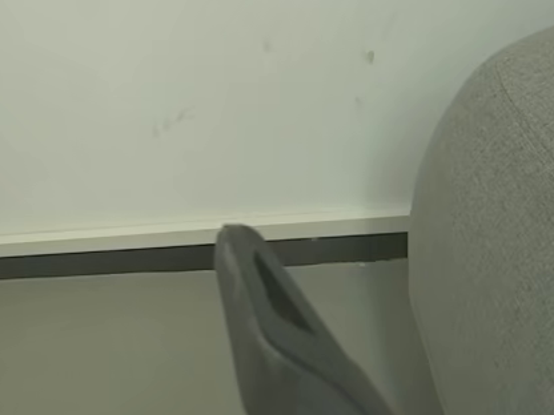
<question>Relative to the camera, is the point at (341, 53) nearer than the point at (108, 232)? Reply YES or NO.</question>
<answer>YES</answer>
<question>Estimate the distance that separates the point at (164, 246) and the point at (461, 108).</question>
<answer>Approximately 14.9 inches</answer>
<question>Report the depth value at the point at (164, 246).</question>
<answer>Approximately 29.3 inches</answer>
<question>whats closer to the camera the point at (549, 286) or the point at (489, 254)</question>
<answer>The point at (549, 286)</answer>
